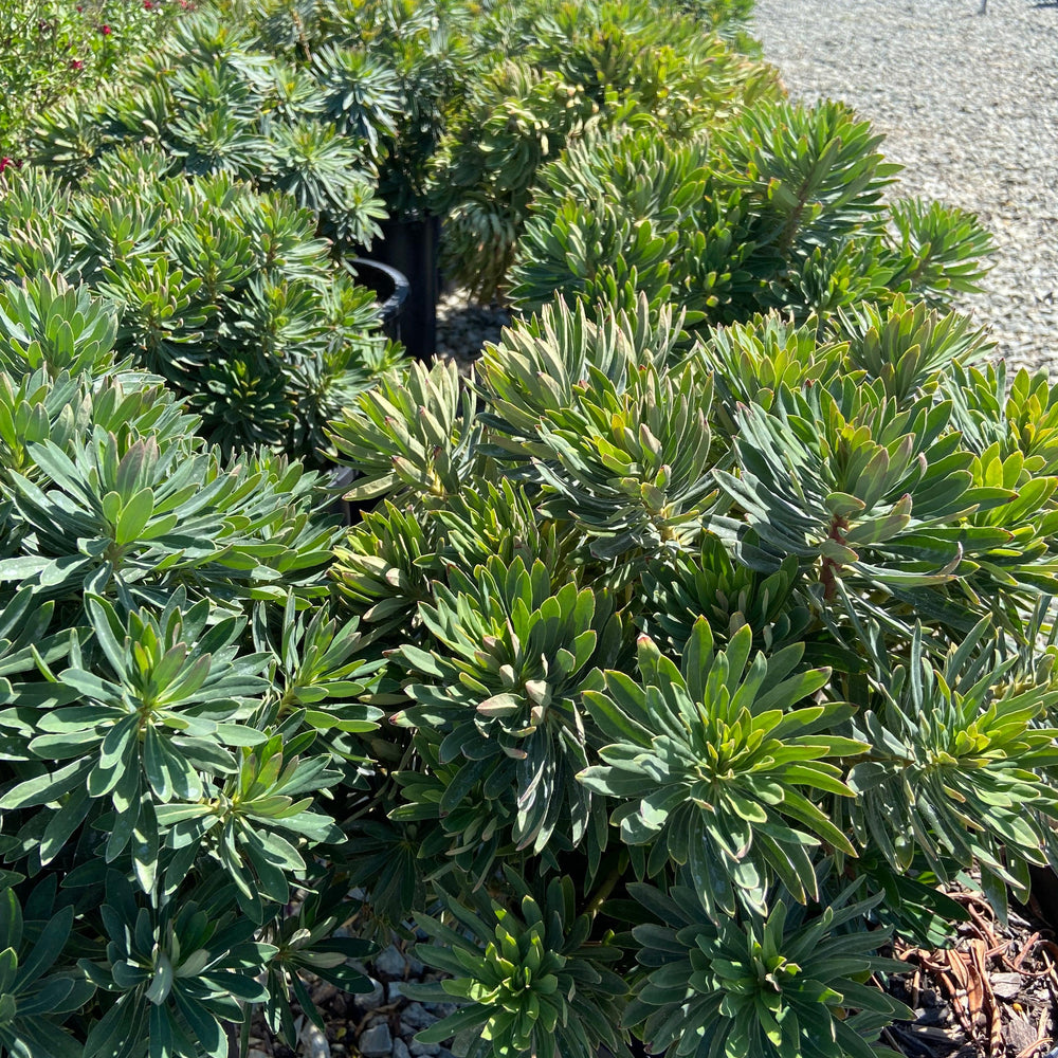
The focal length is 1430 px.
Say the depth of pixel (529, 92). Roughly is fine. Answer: 193 centimetres
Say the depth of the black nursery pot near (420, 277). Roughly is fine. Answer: 224 centimetres
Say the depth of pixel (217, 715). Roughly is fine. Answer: 101 centimetres
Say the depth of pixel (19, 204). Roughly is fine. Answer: 146 centimetres
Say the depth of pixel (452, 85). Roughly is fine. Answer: 213 centimetres
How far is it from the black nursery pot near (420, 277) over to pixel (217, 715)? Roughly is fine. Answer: 134 centimetres
